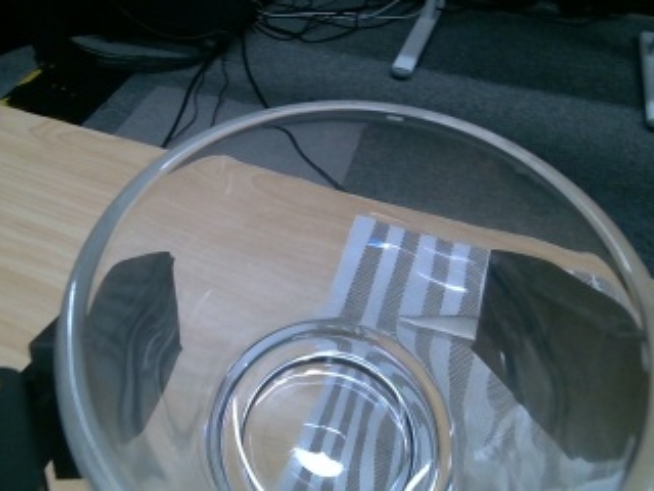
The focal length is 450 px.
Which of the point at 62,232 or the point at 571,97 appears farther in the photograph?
the point at 571,97

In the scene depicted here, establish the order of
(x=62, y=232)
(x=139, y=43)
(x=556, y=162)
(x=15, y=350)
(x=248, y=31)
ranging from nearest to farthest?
(x=15, y=350) → (x=62, y=232) → (x=556, y=162) → (x=139, y=43) → (x=248, y=31)

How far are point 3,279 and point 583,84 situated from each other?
175.6 cm

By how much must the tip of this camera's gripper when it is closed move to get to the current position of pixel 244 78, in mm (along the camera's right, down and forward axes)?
(-284, -576, 1386)

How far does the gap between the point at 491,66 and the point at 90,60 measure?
1364mm

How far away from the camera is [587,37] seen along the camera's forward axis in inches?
67.95

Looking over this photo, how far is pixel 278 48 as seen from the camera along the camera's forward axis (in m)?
1.612

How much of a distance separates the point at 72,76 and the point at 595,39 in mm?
1853

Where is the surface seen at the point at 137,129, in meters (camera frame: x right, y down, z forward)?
(-0.584, -0.357, 1.326)

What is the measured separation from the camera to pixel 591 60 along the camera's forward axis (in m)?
1.639

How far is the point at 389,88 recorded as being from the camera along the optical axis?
4.916ft

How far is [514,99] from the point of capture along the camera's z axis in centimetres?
149.4

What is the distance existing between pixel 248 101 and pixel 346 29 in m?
0.549

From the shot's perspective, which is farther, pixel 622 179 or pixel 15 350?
pixel 622 179

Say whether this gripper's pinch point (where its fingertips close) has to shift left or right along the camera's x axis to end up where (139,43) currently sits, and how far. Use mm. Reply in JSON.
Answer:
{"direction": "left", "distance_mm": 636}

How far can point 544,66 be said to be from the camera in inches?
63.21

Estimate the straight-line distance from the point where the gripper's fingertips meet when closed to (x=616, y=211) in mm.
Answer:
1372

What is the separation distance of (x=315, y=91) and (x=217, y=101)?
1.072ft

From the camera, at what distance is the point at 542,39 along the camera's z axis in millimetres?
1702

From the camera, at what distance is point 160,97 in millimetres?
1416

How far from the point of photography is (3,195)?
327 millimetres

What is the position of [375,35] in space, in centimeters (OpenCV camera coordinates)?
(17.7, -78.5, 167.7)

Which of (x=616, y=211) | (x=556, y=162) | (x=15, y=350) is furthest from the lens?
(x=556, y=162)

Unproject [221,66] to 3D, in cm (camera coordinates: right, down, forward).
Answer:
(-37.0, -62.8, 153.0)

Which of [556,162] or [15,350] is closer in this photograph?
[15,350]

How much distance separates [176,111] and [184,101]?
5.6 cm

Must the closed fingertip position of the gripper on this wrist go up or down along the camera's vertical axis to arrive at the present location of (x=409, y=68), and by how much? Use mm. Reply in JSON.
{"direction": "up", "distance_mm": 598}
